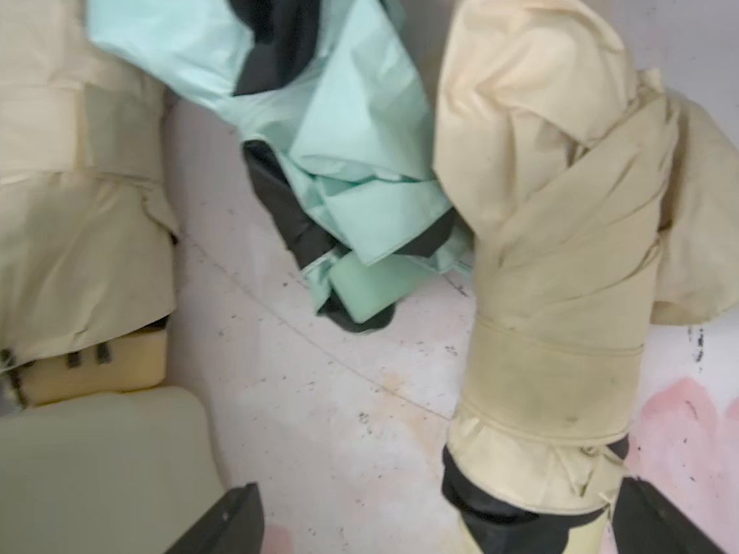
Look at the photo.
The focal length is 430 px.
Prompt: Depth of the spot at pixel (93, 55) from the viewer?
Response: Maybe 0.186 m.

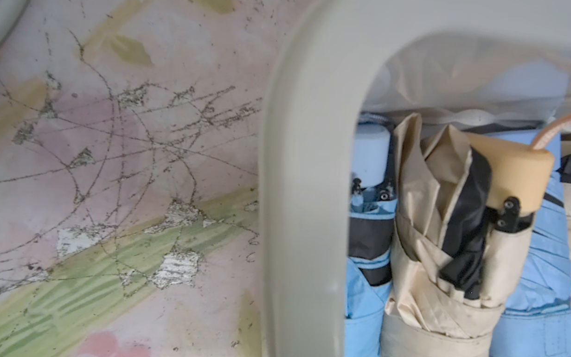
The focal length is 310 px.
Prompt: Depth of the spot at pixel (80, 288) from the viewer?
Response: Maybe 0.175 m.

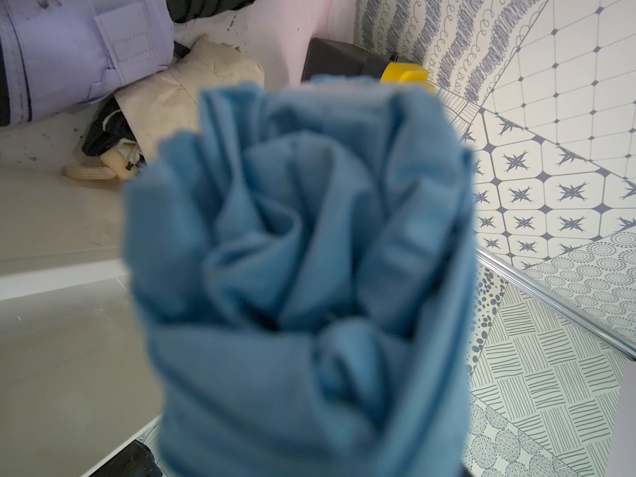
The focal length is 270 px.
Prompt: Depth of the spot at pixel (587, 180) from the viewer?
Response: Maybe 0.449 m.

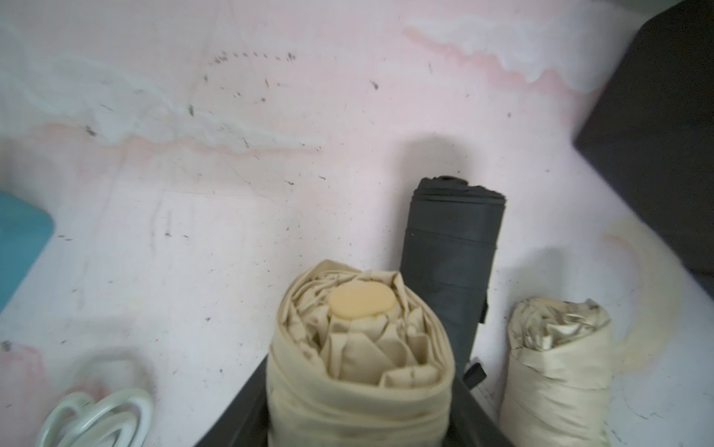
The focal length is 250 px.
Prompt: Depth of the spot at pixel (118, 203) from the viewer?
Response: Maybe 0.150 m.

